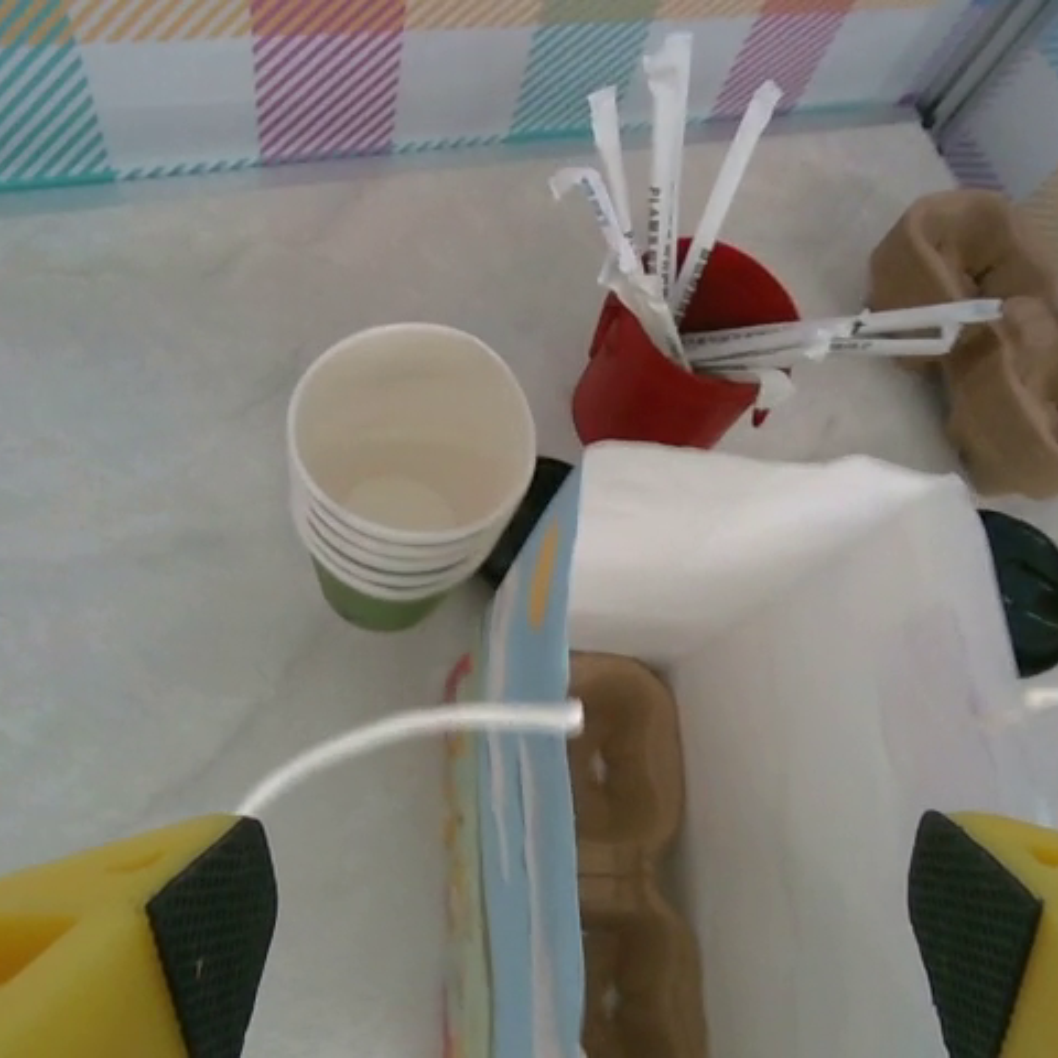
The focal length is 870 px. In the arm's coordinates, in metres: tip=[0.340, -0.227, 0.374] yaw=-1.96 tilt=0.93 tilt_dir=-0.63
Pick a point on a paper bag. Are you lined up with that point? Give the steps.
Paper bag: pixel (774, 574)
Going straight down, the gripper lands at: (360, 923)
Offset right in the image: about 0.122 m
Offset up in the image: about 0.112 m
Image right, in the arm's axes = (cos(yaw), sin(yaw)) = (cos(-1.96), sin(-1.96)) = (-0.379, -0.925)
Image up, in the arm's axes = (-sin(yaw), cos(yaw)) = (0.925, -0.379)
Move = offset right * image right + offset up * image up = 0.122 * (-0.379, -0.925) + 0.112 * (0.925, -0.379) = (0.057, -0.155) m
New position = tip + move = (0.340, -0.227) + (0.057, -0.155) = (0.397, -0.382) m
Length of the move = sqrt(0.057^2 + (-0.155)^2) = 0.165 m
Lined up (within 0.02 m)? 0.165 >= 0.02, so no
